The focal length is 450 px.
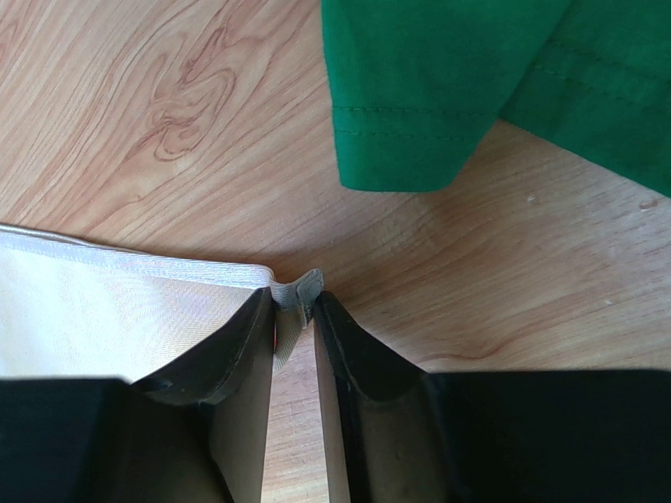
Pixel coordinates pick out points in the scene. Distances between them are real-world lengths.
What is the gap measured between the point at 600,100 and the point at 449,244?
0.05 metres

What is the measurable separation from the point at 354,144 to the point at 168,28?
0.09 m

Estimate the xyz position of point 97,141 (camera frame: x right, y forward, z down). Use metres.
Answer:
(-0.097, 0.175, -0.045)

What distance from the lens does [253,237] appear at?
0.16 metres

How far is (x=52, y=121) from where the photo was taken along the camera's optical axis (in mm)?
182

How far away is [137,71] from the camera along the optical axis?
158 millimetres

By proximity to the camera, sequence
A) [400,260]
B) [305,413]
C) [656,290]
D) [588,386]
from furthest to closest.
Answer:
[305,413]
[400,260]
[656,290]
[588,386]

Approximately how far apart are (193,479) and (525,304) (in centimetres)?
10.1

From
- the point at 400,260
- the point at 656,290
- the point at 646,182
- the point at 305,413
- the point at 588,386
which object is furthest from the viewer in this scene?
the point at 305,413

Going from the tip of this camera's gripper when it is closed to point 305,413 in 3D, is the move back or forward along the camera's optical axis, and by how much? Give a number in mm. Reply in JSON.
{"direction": "forward", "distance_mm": 18}

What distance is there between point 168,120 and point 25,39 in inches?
3.23

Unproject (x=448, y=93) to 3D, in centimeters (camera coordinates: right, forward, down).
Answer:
(2.6, 10.5, -3.6)

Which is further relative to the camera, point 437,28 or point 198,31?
point 198,31

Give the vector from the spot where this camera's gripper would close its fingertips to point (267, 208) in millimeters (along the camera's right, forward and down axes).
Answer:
(-10, 3, -31)

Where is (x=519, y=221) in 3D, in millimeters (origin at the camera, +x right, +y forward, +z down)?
(48, 123, -8)

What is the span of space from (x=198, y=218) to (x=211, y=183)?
0.01 m

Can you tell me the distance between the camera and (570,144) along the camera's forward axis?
10.7cm

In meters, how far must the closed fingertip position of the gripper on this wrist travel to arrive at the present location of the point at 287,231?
0.02

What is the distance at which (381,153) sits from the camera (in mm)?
111

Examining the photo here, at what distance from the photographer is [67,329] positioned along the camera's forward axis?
212 mm

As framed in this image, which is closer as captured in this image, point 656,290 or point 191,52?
point 656,290

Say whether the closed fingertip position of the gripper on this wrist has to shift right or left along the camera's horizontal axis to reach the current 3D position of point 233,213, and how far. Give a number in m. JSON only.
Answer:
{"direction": "left", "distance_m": 0.023}

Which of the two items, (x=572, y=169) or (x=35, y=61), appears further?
(x=35, y=61)

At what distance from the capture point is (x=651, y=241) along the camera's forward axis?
0.370 feet

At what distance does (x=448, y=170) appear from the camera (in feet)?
0.37

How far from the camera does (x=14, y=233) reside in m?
0.21

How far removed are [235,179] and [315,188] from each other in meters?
0.03
